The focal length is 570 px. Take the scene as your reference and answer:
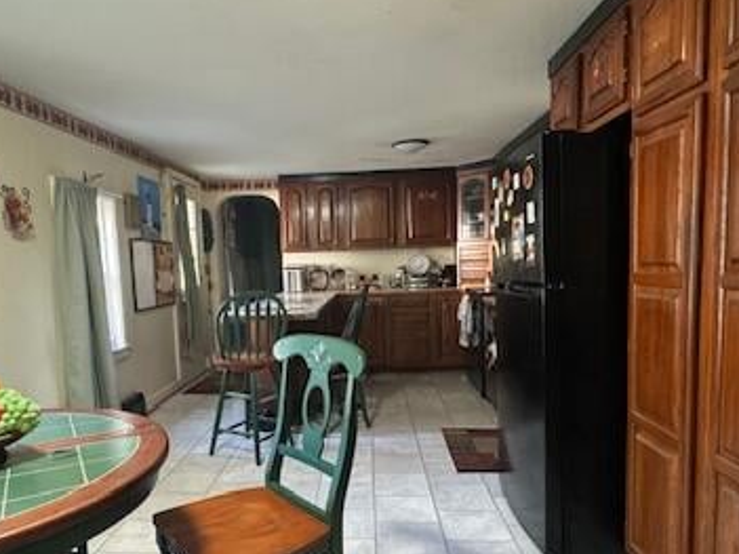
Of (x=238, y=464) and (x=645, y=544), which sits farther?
(x=238, y=464)

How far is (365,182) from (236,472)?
12.5 feet

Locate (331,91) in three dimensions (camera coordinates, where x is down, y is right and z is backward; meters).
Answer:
(-1.04, -0.24, -3.35)

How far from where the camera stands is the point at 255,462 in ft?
10.6

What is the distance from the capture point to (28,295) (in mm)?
3013

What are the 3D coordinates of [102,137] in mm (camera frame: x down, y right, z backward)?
(-974, -1920, -4018)

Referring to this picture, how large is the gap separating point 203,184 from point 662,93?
17.5 ft

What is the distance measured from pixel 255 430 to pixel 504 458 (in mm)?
1457

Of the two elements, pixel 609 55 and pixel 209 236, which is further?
pixel 209 236

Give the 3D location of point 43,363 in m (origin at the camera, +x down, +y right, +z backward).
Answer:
(0.50, -1.88, -3.11)

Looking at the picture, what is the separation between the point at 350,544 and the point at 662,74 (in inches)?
79.5

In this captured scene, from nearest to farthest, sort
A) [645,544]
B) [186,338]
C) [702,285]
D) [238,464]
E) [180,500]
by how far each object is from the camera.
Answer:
[702,285], [645,544], [180,500], [238,464], [186,338]

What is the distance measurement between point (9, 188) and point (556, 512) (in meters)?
3.04

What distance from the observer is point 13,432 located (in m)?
1.26

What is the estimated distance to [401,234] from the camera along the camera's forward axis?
20.5 ft

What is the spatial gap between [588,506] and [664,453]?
17.6 inches

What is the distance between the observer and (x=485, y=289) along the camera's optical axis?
543 centimetres

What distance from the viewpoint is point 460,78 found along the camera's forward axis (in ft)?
10.7

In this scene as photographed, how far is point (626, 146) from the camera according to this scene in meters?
2.17

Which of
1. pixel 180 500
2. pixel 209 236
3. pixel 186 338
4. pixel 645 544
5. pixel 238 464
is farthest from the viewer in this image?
pixel 209 236

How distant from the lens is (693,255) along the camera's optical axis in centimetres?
170

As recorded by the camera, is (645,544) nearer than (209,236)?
Yes

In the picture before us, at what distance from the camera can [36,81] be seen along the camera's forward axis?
2.93 meters
